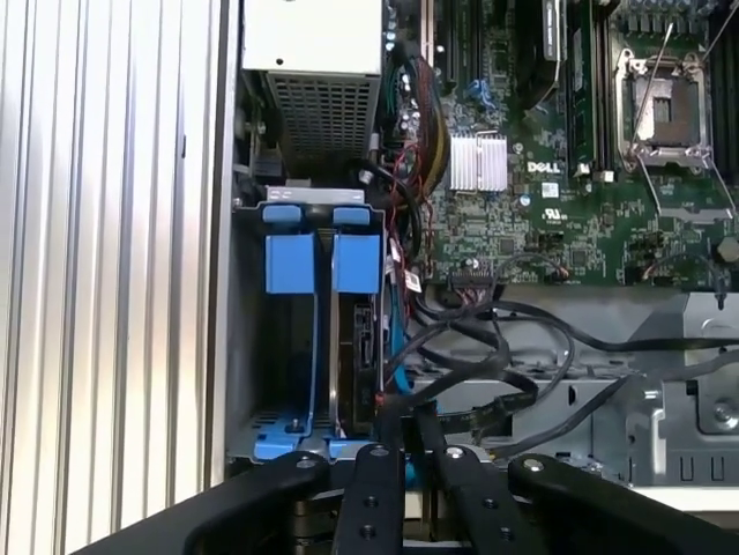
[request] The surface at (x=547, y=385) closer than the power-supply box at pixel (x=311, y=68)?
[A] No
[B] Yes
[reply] A
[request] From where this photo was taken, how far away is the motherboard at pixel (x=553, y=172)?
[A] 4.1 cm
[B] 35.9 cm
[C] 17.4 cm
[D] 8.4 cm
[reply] B
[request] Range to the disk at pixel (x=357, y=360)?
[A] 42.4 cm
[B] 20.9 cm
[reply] B
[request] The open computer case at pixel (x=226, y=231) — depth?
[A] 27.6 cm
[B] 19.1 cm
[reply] B
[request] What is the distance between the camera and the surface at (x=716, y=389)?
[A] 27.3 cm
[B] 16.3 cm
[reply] A
